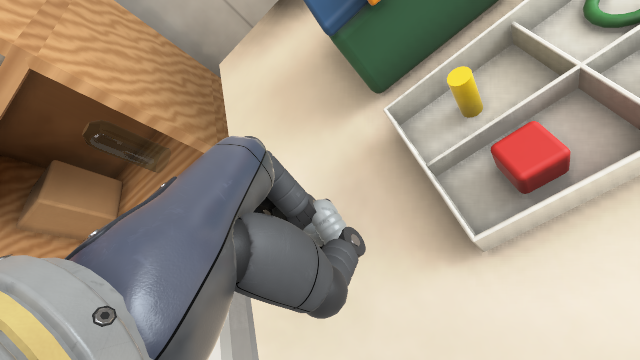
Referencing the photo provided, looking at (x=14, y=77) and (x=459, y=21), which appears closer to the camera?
(x=459, y=21)

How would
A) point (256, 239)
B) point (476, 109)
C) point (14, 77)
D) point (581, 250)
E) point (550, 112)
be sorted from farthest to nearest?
point (14, 77)
point (476, 109)
point (550, 112)
point (581, 250)
point (256, 239)

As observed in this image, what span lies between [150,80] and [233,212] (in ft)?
2.51

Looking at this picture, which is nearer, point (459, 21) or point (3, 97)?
point (459, 21)

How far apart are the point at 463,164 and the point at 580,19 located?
5.08 inches

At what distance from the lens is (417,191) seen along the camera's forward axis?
23.8 cm

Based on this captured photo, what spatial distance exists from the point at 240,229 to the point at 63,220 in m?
1.18

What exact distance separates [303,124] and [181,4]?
0.91 m

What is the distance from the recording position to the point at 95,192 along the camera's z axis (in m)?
1.01

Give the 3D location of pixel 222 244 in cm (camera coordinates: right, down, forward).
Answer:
(-2.9, 1.9, 8.5)

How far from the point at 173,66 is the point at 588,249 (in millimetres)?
951

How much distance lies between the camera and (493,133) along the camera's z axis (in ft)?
0.67

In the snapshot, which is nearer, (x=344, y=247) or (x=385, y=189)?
(x=344, y=247)

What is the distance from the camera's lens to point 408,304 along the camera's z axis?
8.30 inches

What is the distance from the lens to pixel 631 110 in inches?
6.33

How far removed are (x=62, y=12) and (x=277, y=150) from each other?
2.044 ft

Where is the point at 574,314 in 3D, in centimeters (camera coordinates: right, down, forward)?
(13.9, 7.4, 15.8)

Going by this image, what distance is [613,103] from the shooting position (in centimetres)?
17.0

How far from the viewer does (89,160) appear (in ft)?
3.66

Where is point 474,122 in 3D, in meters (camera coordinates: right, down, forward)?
(0.120, -0.045, 0.225)

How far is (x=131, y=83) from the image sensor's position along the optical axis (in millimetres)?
647

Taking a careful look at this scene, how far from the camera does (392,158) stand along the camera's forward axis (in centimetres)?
26.5

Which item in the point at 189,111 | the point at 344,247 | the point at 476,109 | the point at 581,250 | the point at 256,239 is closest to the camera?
the point at 256,239
